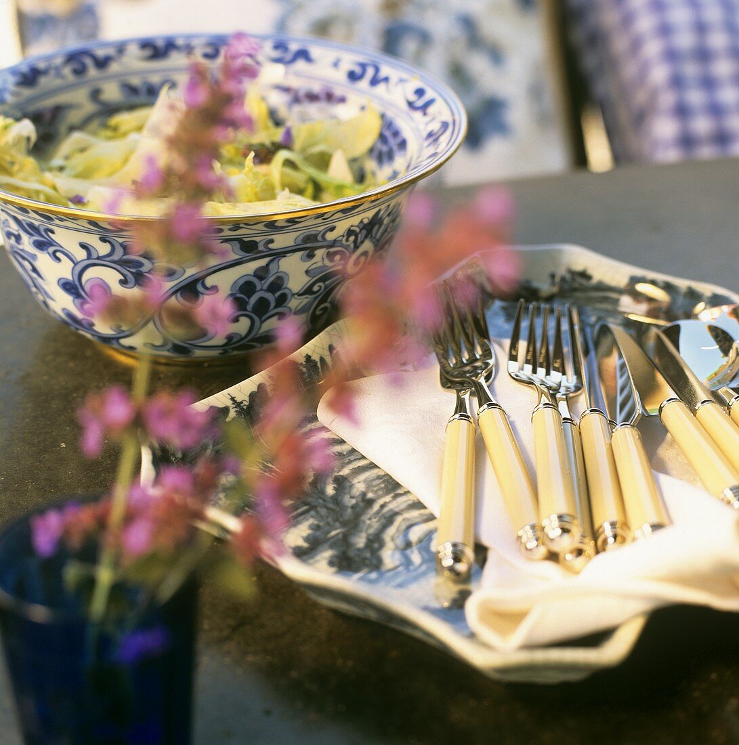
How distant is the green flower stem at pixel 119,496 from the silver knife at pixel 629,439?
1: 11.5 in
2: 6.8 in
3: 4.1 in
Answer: 1: 11.5 in
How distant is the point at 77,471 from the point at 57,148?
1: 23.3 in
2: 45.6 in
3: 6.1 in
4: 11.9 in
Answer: 4: 11.9 in
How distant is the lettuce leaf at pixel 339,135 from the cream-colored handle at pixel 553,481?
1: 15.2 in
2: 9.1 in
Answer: 1: 15.2 in
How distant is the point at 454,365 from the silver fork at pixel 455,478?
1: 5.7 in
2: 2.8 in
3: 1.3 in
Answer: 1: 5.7 in
